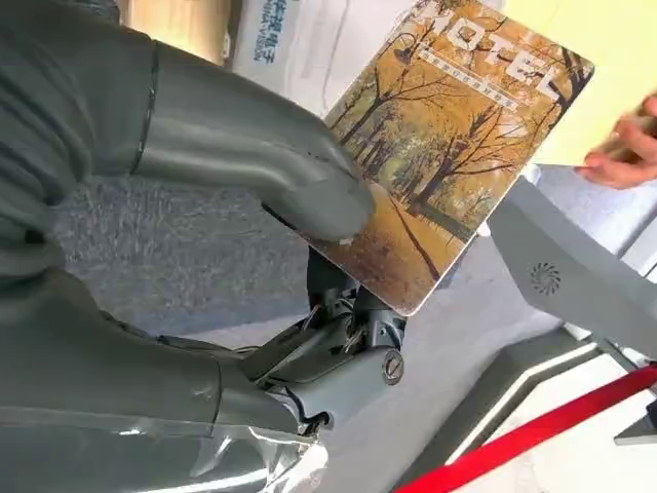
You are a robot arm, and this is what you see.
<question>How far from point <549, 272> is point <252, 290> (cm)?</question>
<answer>94.8 centimetres</answer>
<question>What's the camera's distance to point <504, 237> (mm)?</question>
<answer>1100 millimetres</answer>
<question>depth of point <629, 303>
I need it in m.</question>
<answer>0.840 metres</answer>
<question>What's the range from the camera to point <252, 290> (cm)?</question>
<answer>154.1 centimetres</answer>
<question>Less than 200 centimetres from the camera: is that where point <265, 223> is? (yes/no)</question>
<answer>Yes</answer>
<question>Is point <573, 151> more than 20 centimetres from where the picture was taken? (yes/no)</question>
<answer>Yes</answer>
